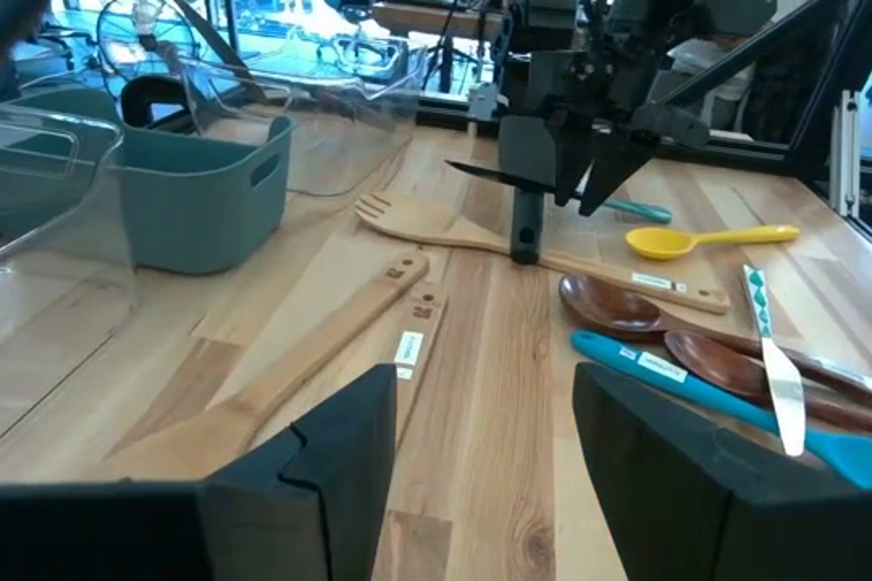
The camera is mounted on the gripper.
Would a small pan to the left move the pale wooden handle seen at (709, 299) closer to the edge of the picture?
yes
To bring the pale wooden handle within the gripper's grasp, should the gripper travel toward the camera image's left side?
no
